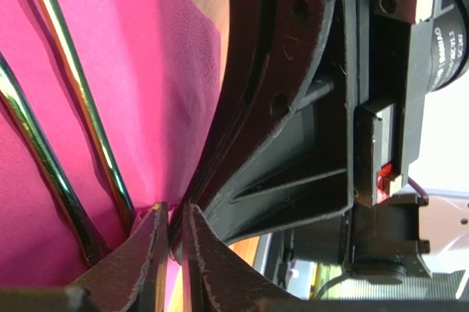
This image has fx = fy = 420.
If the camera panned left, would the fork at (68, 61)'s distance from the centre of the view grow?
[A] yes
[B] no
B
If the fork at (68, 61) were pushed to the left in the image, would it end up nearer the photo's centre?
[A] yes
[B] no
B
